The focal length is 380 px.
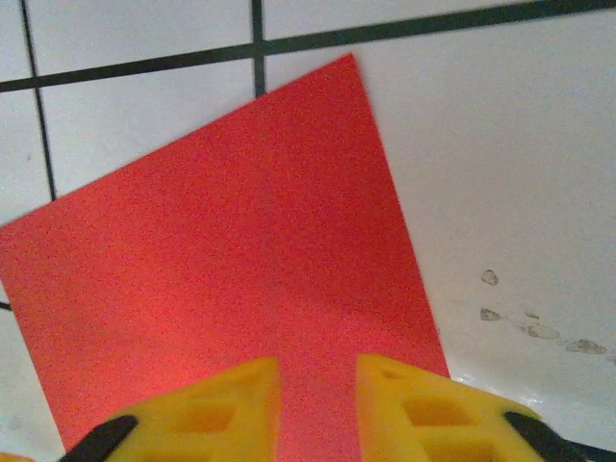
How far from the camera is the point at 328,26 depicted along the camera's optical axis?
96 mm

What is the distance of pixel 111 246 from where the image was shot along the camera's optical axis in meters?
0.146

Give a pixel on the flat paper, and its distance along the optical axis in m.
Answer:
[241,250], 0.121 m

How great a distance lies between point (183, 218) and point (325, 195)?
0.172ft

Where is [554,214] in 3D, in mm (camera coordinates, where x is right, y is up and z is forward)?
(55, 5, 84)

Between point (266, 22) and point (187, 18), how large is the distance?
2.7 cm

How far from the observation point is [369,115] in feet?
0.316

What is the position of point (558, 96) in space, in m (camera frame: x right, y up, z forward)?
(0.053, 0.029, 0.079)

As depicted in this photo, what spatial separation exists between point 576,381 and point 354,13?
0.103m

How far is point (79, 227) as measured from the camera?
15.2 cm

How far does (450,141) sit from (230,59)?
0.066m

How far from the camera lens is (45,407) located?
19.1 cm

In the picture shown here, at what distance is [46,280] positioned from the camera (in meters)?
0.168

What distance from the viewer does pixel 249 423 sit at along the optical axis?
6.1 cm

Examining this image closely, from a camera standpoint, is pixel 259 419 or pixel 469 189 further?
pixel 469 189

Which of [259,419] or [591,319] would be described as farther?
[591,319]

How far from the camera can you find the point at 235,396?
0.070 meters

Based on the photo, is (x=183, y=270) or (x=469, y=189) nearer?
(x=469, y=189)
